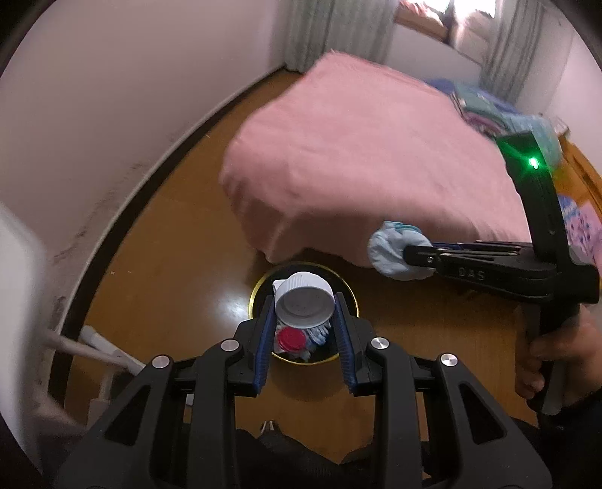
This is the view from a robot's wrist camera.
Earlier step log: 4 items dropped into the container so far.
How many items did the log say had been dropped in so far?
The log said 4 items.

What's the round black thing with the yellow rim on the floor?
It's a bin with some items in it.

The spot at pixel (330, 171) and the bin near (260, 287): distance?
about 30.0 cm

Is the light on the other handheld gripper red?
No, it's glowing green.

Quick one: the spot at pixel (399, 242) or the bin near (260, 287), which is farther out from the camera?
the bin near (260, 287)

How far is the spot at pixel (309, 235) from where the picture was taken?
about 52.5 cm

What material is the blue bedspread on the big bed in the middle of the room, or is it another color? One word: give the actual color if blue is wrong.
Pink

I'd like the distance from the camera to the spot at pixel (330, 171).
about 47.8 cm

